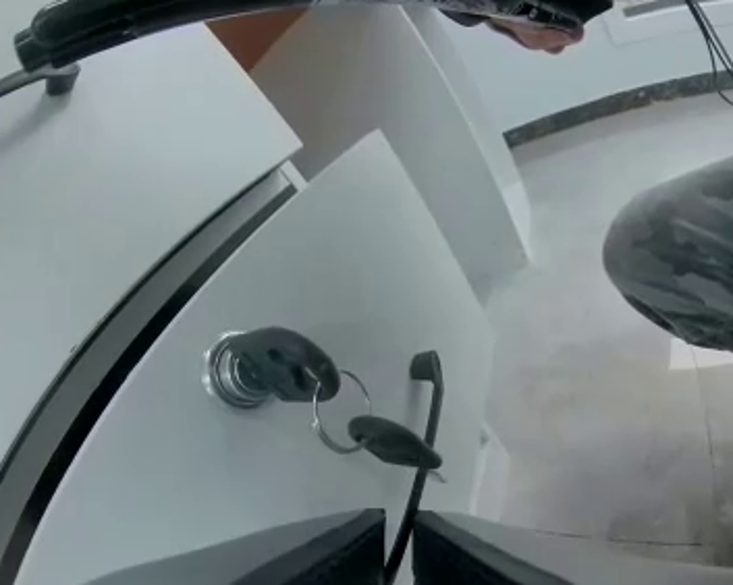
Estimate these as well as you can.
**is pixel (592, 268) closer than 100 centimetres to the camera**
Yes

**Tell me how far into the scene pixel (540, 430) sits, measured from the camera. Round it. Say it as you would aloud.**
Thirty-nine centimetres

**Does the gap between the lens and pixel (418, 90) exceed 100 centimetres?**
No

**Give the depth of pixel (362, 133) relative to the camera. Round it. Say it as you would aloud.**
Seventy-one centimetres

**Would you say pixel (501, 281) or pixel (669, 424) is farther from the camera?**
Pixel (501, 281)

**How far into the scene is pixel (588, 181), counting from the camera? Round it. Say it as you would aloud.**
Eighty-six centimetres

